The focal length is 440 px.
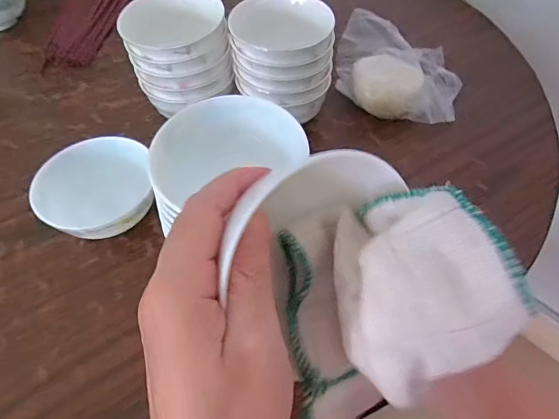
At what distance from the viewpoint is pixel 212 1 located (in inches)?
17.99

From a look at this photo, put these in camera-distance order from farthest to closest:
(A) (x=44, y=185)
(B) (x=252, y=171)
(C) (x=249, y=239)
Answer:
1. (A) (x=44, y=185)
2. (B) (x=252, y=171)
3. (C) (x=249, y=239)

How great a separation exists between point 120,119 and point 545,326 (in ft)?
3.431

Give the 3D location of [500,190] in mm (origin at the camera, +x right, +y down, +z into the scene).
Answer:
(240, -20, 467)

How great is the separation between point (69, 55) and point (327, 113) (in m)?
0.385

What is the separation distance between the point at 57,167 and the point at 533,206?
0.482 meters

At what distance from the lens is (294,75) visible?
44.6cm

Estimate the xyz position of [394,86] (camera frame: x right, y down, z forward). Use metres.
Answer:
(0.132, -0.141, 0.500)

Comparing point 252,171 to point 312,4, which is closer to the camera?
point 252,171

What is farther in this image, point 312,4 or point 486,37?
point 486,37

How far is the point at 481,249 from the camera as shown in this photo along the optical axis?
152 millimetres

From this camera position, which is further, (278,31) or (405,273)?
(278,31)

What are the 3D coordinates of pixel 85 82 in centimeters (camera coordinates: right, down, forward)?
(-25.4, -16.8, 59.5)

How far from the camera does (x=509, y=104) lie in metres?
0.539

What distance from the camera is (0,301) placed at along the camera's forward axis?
0.411m

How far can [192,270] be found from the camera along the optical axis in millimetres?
176

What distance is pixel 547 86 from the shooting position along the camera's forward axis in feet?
2.474

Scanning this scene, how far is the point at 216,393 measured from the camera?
0.161m

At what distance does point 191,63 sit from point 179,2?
0.211 ft

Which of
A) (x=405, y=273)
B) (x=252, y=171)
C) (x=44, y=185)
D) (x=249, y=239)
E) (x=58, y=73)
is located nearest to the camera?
(x=405, y=273)

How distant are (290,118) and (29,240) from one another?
30.1 centimetres

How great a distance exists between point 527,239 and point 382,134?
0.191m

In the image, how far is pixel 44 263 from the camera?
418 millimetres
